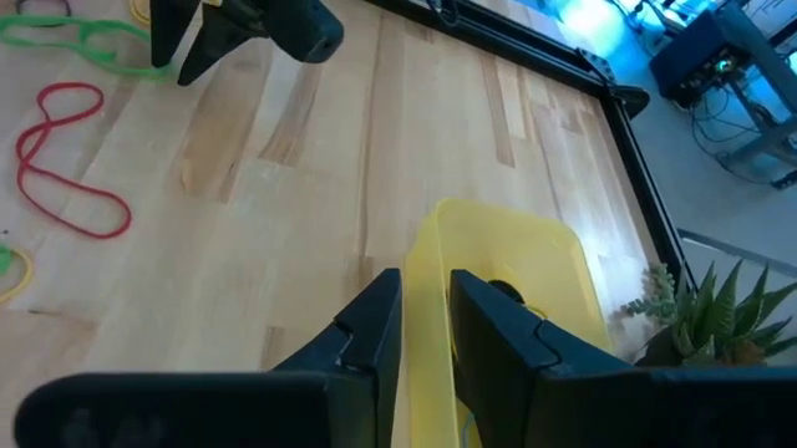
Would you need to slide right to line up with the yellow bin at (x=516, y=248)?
Yes
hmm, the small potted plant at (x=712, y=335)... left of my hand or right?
Right
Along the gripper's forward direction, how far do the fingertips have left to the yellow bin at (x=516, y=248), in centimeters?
20.5 cm
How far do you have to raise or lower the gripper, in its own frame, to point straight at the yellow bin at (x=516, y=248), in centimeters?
Down: 8.0 cm
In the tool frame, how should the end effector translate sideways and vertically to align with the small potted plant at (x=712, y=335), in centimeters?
Right: 21.2 cm; down: 11.9 cm
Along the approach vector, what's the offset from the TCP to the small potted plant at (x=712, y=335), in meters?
0.141 m
